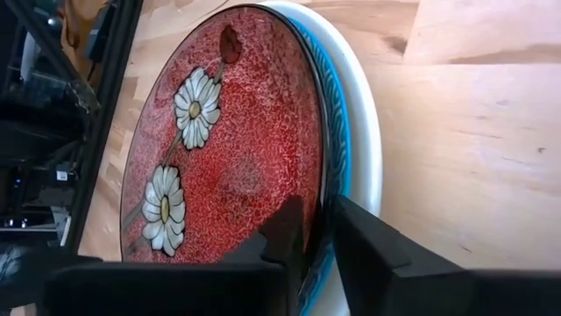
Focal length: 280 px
1. How far does the light blue plate seen at (338, 150) lie from the point of view of this shot, in centimeters? Roughly is fine. Spell it out.
Eleven centimetres.
2. Which is more close to camera, the white plate seen at (368, 132) or the point at (73, 51)?
The white plate seen at (368, 132).
3. How far is the white plate seen at (368, 132) to the point at (10, 209), in centimeters? Roughly is fine. Spell it out.
Fifty-three centimetres.
4. which of the point at (322, 251) and the point at (259, 23) does the camera see from farther away
The point at (259, 23).
5. quick q: the point at (514, 143) under 30 centimetres from the cam?
Yes.
6. In this picture, how far from the camera is the point at (17, 142), in centimeters? Roughly is fine. Spell it out.
Forty-six centimetres.
7. How far is it from the light blue plate seen at (338, 150) over to the point at (514, 143), in centimeters? Roughly is fine. Spell it out.
Six centimetres.
